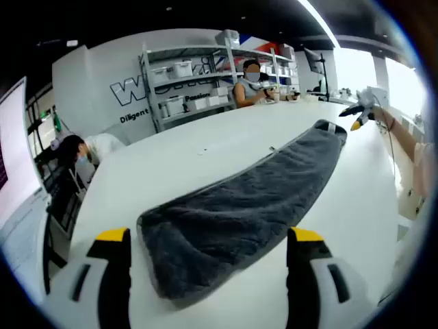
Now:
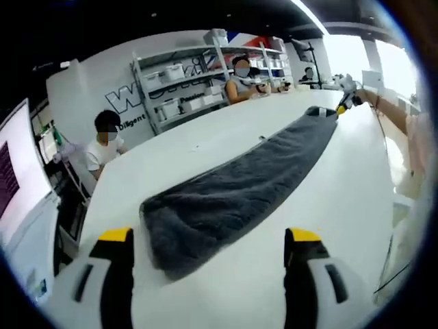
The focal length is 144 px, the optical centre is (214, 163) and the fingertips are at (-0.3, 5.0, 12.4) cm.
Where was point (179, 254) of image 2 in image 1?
[187, 282]
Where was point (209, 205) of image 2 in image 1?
[223, 225]
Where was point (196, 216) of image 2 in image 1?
[205, 237]
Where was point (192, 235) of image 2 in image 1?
[204, 261]
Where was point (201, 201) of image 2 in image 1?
[213, 219]
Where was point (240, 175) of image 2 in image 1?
[253, 190]
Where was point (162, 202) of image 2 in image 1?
[164, 216]
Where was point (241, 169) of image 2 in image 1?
[254, 183]
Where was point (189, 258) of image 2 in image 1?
[198, 287]
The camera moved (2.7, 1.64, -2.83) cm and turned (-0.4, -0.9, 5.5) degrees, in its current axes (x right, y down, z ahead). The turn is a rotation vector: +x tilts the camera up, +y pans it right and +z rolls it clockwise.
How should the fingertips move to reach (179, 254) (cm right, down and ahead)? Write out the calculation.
Same point in image 1: (187, 282)
Lens distortion: too large to triangulate
Depth ≈ 14.0 cm
Right of the camera ≈ -4.0 cm
Down from the camera ≈ 10.5 cm
Offset = (right, down, depth) − fingertips = (-4.0, 10.5, 14.0) − (-0.3, 5.0, 12.4) = (-3.7, 5.5, 1.6) cm
Is that point where the fingertips would close? no
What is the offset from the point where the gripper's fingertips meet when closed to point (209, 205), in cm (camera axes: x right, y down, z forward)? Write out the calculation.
Same point in image 1: (223, 225)
Lens distortion: small
With the camera's turn undone = (223, 225) rotated by (0.4, 0.9, -5.5) degrees = (231, 223)
Shift in x = 231 − 209 = 22 px
Pixels from centre = 231 − 214 = 17 px
Depth = (focal length × move right − pixels from centre × move ahead) ÷ shift = (144 × 2.7 − 17 × (-2.83)) ÷ 22 = (388.8 − (-48.11)) ÷ 22 = 436.91 ÷ 22 = 19.9 cm
Right of the camera = (x − centre x) × depth ÷ focal length = (209 − 214) × 19.9 ÷ 144 = -0.7 cm
Down from the camera = (y − centre y) × depth ÷ focal length = (205 − 163) × 19.9 ÷ 144 = 5.8 cm
Offset = (right, down, depth) − fingertips = (-0.7, 5.8, 19.9) − (-0.3, 5.0, 12.4) = (-0.4, 0.8, 7.5) cm
Is that point where the fingertips would close? no
